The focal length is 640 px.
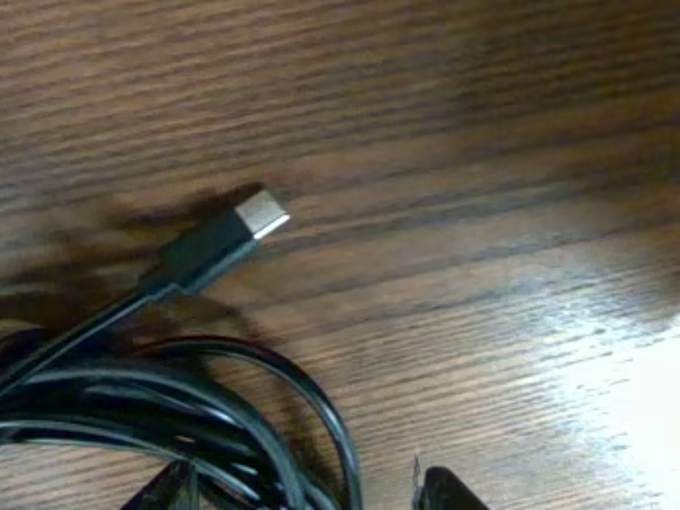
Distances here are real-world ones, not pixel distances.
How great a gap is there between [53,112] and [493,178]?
0.263ft

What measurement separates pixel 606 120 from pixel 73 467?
13.0 centimetres

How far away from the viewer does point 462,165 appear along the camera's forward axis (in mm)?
121

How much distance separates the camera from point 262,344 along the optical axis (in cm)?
12.9

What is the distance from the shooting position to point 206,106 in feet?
0.361

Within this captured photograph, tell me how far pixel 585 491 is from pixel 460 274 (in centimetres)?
7.3

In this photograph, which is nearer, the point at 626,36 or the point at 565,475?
the point at 626,36

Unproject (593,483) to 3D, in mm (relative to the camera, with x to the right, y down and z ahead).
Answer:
(63, 57, 158)

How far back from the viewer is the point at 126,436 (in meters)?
0.118

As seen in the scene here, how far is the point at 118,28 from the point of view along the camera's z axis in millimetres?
103

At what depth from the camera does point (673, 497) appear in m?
0.165

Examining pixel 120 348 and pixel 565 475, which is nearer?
pixel 120 348

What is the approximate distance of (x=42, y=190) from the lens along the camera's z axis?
0.110 meters

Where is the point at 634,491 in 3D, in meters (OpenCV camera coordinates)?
(0.075, 0.060, 0.162)

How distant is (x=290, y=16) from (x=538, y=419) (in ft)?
0.339

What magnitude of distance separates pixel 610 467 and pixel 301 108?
0.117 m

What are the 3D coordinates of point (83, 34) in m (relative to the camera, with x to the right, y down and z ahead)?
(-0.042, -0.036, 0.103)

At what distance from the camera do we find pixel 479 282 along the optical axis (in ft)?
0.431

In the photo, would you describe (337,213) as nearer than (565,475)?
Yes

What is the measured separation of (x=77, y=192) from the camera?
11.2 centimetres

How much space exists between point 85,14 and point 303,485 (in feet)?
0.316
